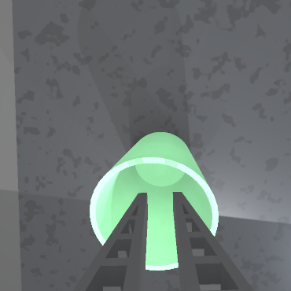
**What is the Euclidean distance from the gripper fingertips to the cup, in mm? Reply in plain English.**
I'd put it at 78 mm.

